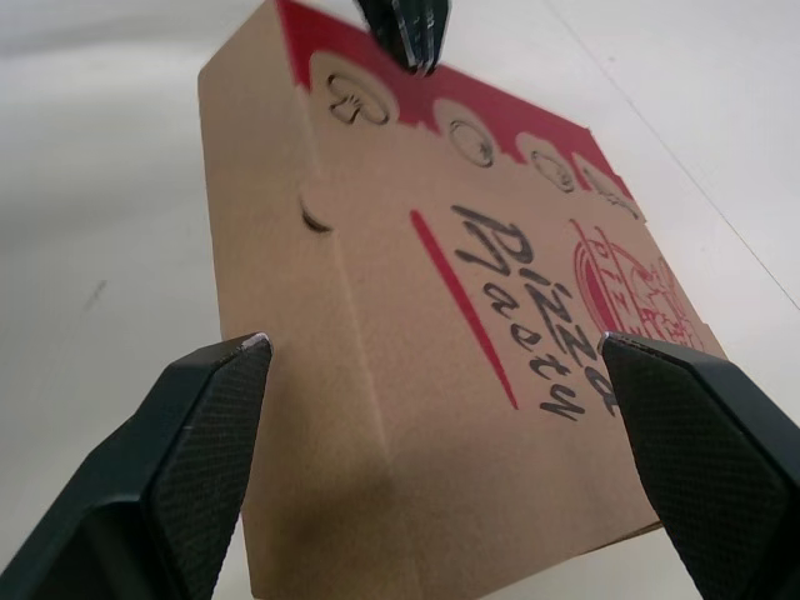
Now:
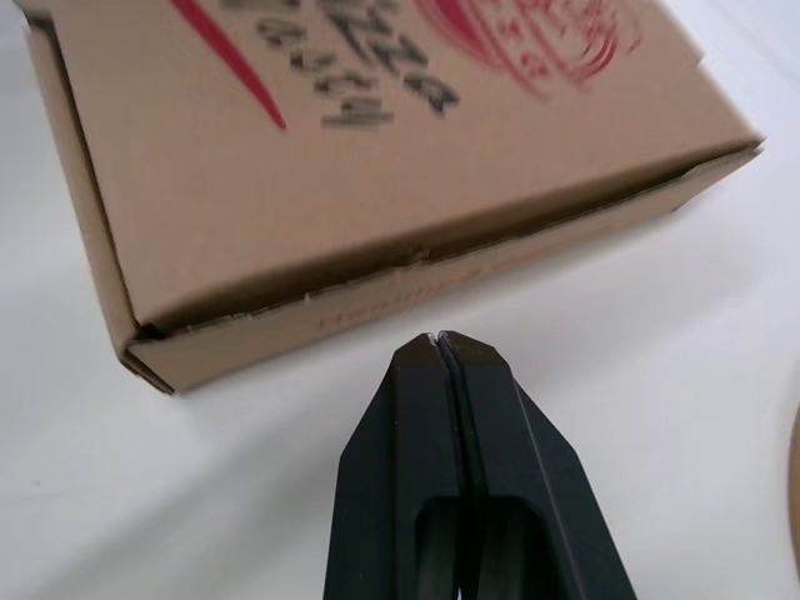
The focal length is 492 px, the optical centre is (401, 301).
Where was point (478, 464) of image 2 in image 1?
on the gripper
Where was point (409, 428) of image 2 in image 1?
on the gripper
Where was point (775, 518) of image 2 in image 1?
out of view
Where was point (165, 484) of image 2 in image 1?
out of view
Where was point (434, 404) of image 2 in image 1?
on the gripper
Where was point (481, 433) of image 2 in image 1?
on the gripper
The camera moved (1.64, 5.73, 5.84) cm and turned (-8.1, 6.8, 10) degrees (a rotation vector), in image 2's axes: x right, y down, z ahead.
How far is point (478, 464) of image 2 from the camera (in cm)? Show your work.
Match in image 1: it moves with the camera, so can't triangulate
Depth by eye ≈ 6.1 cm
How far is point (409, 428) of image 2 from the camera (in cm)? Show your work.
Match in image 1: it moves with the camera, so can't triangulate
Depth by eye ≈ 6.5 cm
